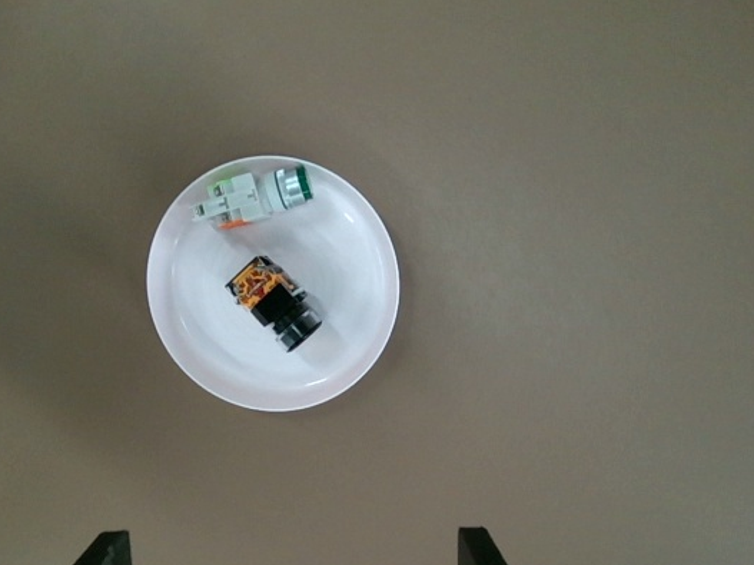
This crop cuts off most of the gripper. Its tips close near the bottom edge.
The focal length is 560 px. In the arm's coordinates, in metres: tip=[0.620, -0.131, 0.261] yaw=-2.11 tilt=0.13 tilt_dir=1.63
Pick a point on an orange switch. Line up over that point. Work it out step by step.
Orange switch: pixel (271, 302)
Spot straight below the gripper: (349, 352)
Gap right in the image ≈ -0.052 m
Gap up in the image ≈ 0.041 m
Image right, in the arm's axes = (cos(yaw), sin(yaw)) = (cos(-2.11), sin(-2.11)) = (-0.513, -0.858)
Image up, in the arm's axes = (-sin(yaw), cos(yaw)) = (0.858, -0.513)
Move = gap right * image right + gap up * image up = -0.052 * (-0.513, -0.858) + 0.041 * (0.858, -0.513) = (0.062, 0.024) m
New position = tip + move = (0.620, -0.131) + (0.062, 0.024) = (0.682, -0.107) m
Distance to move = sqrt(0.062^2 + 0.024^2) = 0.066 m
Already lined up (within 0.02 m)? 0.066 >= 0.02, so no
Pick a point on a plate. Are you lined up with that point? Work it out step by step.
Plate: pixel (192, 349)
Spot straight below the gripper: (349, 352)
Gap right in the image ≈ -0.120 m
Gap up in the image ≈ 0.003 m
Image right, in the arm's axes = (cos(yaw), sin(yaw)) = (cos(-2.11), sin(-2.11)) = (-0.513, -0.858)
Image up, in the arm's axes = (-sin(yaw), cos(yaw)) = (0.858, -0.513)
Move = gap right * image right + gap up * image up = -0.120 * (-0.513, -0.858) + 0.003 * (0.858, -0.513) = (0.064, 0.101) m
New position = tip + move = (0.620, -0.131) + (0.064, 0.101) = (0.684, -0.030) m
Distance to move = sqrt(0.064^2 + 0.101^2) = 0.120 m
Lined up (within 0.02 m)? 0.120 >= 0.02, so no
